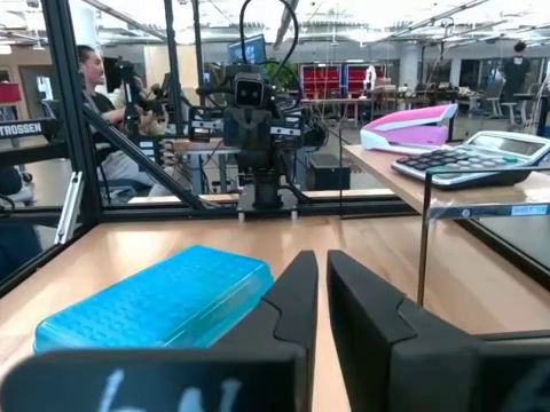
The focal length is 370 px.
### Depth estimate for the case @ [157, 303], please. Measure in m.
0.360

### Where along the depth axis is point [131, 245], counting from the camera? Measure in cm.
65.8

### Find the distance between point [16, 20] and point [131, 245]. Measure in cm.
433.8

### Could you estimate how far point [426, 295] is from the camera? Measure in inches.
18.2

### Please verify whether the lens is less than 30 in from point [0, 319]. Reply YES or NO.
YES

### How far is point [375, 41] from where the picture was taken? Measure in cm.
430.9

